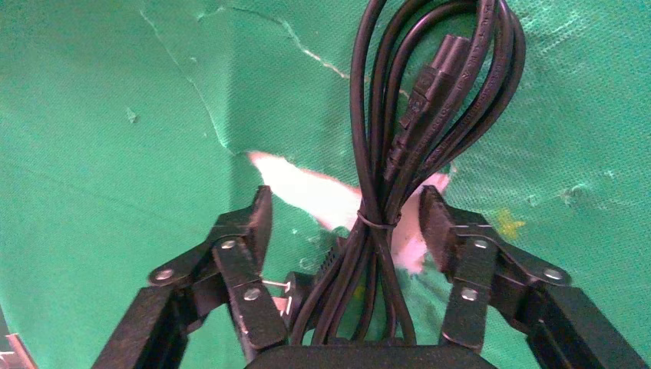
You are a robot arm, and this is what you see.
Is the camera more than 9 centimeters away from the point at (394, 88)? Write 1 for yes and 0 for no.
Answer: 1
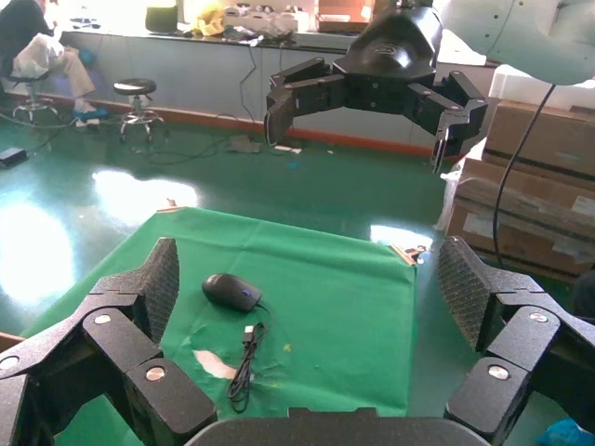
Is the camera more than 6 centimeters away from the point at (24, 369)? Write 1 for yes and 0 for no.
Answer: 1
